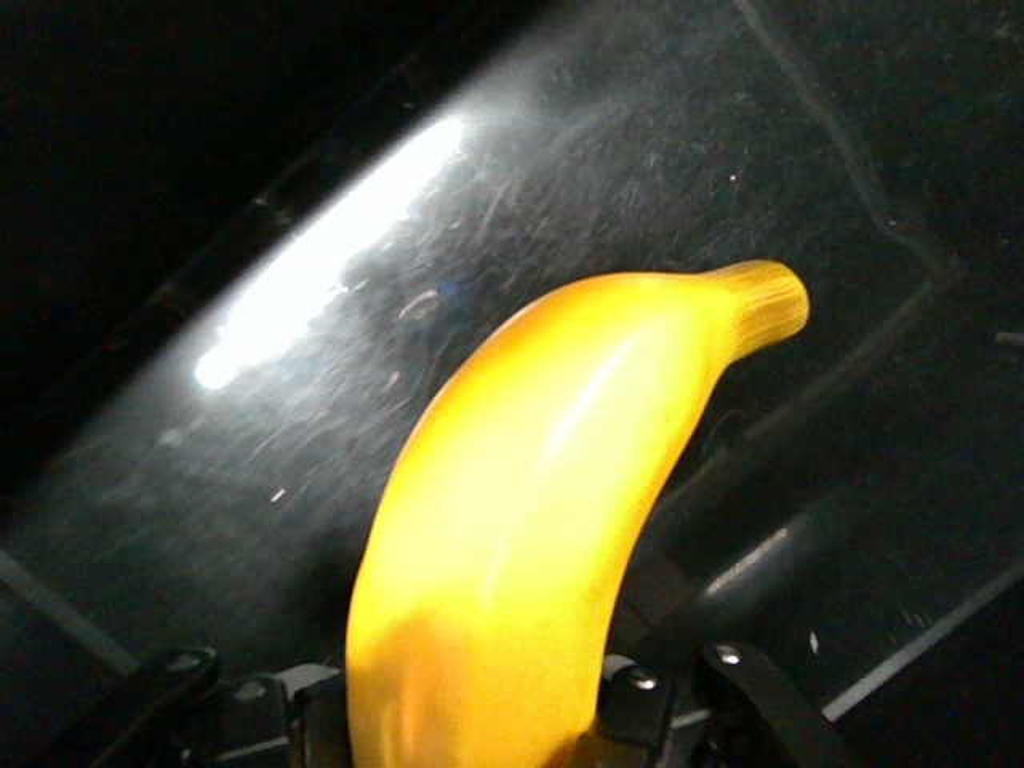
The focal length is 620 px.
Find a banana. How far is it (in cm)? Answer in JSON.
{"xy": [544, 528], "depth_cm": 9.2}
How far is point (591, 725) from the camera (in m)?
0.096
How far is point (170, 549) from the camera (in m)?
0.163
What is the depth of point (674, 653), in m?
0.182
